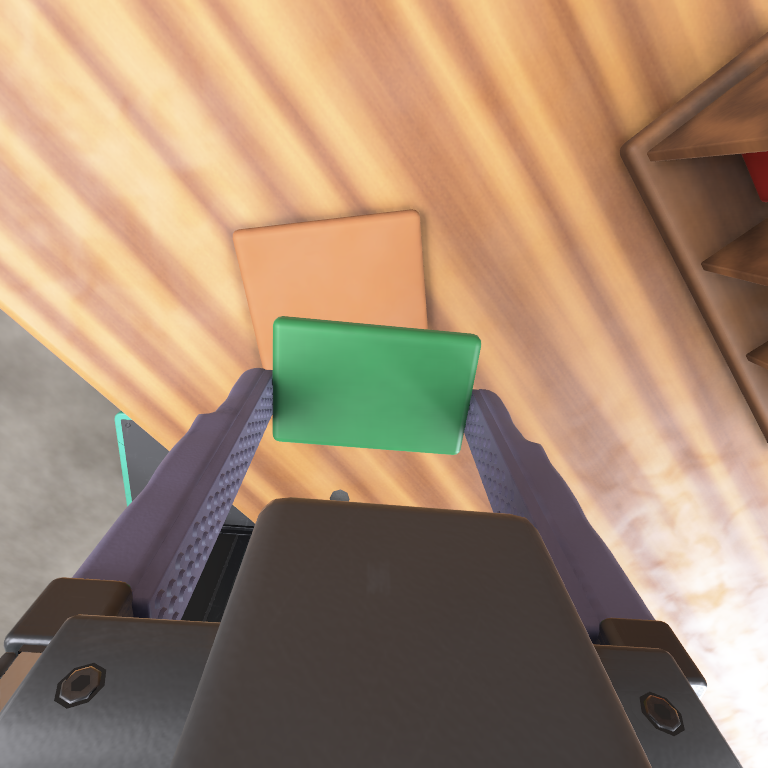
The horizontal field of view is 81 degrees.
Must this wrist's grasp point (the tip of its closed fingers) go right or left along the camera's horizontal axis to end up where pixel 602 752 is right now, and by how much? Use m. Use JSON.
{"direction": "right", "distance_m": 0.019}

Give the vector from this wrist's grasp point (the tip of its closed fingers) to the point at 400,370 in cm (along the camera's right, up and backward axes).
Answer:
(1.0, 1.0, 1.3)

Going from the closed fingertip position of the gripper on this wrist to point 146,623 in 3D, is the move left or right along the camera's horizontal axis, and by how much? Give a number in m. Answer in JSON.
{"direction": "left", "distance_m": 0.025}

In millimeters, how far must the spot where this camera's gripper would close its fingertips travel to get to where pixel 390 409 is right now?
10

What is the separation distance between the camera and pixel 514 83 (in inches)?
9.35

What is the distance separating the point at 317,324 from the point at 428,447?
0.202 ft

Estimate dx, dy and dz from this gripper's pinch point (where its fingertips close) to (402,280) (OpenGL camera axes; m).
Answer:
(0.016, 0.068, -0.100)

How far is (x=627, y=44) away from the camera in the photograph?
23.2 cm

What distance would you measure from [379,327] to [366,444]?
0.147ft

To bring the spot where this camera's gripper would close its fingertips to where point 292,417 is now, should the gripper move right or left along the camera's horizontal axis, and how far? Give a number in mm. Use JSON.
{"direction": "left", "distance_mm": 29}

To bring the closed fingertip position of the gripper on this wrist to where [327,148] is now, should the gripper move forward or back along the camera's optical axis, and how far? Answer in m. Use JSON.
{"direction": "forward", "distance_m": 0.079}

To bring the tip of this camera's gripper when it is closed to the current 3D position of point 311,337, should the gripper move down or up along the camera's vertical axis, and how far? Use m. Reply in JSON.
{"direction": "up", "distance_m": 0.021}

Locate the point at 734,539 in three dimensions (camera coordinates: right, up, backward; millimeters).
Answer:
(291, -129, -371)

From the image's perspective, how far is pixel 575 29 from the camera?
9.00 inches

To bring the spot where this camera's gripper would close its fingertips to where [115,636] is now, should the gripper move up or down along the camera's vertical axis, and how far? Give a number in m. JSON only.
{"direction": "down", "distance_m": 0.025}

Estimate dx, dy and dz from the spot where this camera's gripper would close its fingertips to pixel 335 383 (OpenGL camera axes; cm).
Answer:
(-1.2, 0.6, 1.1)

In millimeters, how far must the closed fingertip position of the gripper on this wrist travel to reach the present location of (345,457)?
169

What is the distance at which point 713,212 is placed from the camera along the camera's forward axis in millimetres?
252

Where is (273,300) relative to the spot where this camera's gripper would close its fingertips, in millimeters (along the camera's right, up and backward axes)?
(-63, 57, -103)

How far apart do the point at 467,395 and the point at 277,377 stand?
0.07 metres
